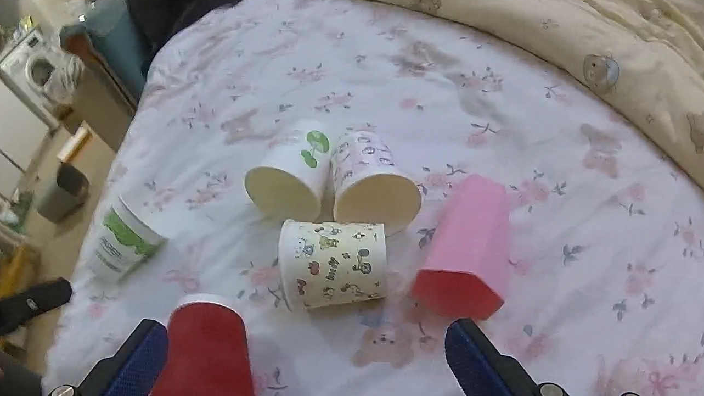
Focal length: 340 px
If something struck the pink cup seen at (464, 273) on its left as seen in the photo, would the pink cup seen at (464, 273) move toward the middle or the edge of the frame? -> the edge
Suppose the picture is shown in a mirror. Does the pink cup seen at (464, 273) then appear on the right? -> no
